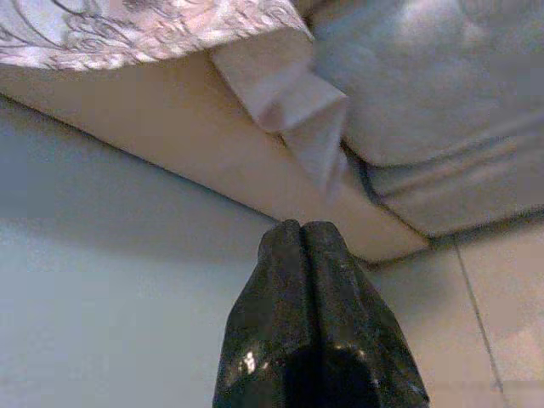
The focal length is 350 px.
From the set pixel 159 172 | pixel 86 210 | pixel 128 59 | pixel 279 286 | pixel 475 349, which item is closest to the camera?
pixel 279 286

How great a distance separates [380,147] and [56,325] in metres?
0.41

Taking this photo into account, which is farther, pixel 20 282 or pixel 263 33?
pixel 20 282

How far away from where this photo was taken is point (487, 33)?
31.6 cm

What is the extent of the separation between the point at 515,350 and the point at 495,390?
7.5 centimetres

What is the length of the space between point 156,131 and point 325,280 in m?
0.32

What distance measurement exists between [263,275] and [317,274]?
0.01 metres

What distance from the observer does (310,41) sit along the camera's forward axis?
234mm

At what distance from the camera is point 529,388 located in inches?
21.84

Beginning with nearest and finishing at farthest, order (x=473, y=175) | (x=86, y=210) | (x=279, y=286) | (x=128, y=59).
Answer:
(x=279, y=286) < (x=128, y=59) < (x=86, y=210) < (x=473, y=175)

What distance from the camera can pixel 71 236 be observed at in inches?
12.70

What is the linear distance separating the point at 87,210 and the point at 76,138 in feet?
0.24

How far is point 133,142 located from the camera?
0.36 m

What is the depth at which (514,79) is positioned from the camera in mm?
362

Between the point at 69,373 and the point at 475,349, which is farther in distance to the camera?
the point at 475,349

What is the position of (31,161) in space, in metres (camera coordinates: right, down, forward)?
(-0.223, -0.040, 0.313)

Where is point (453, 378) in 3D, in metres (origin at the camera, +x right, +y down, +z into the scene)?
(0.324, 0.315, 0.629)

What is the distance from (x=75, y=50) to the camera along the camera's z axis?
202 millimetres

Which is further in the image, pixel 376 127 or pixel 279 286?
pixel 376 127

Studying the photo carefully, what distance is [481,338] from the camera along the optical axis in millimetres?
622

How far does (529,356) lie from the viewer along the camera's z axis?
0.57 m

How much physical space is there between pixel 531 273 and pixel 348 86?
50.6 cm

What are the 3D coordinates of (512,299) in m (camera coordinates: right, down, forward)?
(0.420, 0.166, 0.613)
